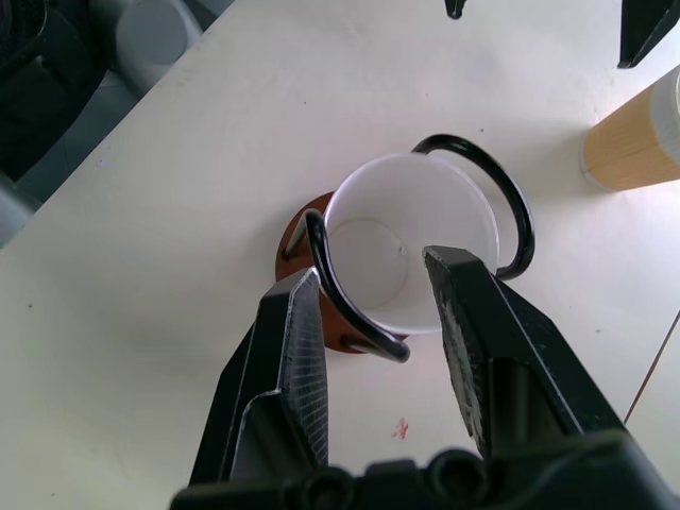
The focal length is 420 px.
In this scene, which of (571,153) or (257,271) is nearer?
(257,271)

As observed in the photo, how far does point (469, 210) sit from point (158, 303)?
0.176m

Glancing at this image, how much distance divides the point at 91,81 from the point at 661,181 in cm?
46.6

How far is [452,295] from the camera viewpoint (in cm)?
7.6

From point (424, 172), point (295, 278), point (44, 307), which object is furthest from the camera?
point (44, 307)

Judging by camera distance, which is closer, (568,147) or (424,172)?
(424,172)

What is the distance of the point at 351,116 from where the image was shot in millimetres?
282

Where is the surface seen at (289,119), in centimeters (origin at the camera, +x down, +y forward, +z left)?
(-8.8, 27.2, 3.0)

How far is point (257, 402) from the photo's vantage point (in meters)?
0.062

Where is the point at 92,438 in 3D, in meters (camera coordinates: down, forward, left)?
(0.100, 0.225, 0.132)

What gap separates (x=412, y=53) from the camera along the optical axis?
0.298 meters

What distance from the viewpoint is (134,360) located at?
0.763 ft

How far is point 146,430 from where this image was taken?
23.1 centimetres

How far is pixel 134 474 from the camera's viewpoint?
22.8 centimetres

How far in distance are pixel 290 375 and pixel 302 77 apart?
0.823 feet

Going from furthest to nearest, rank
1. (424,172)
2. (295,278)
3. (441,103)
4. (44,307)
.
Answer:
(441,103)
(44,307)
(424,172)
(295,278)

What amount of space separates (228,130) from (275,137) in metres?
0.029

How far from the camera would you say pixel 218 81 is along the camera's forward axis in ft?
0.864

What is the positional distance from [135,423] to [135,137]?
165 millimetres

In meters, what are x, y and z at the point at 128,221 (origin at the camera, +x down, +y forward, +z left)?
(-0.019, 0.241, 0.120)

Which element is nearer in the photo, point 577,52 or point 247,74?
point 247,74

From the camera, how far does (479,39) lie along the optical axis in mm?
313

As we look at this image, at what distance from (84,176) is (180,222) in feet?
0.194
